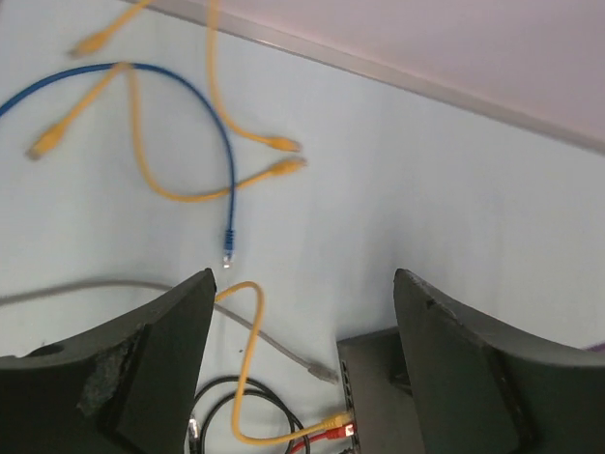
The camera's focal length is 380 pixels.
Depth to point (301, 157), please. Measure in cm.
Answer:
about 45.7 cm
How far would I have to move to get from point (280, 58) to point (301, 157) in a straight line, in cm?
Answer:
about 12.5 cm
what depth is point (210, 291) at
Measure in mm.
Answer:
about 140 mm
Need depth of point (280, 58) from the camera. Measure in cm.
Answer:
about 46.1 cm
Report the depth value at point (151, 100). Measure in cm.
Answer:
about 41.3 cm
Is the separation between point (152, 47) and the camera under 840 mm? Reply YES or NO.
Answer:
YES
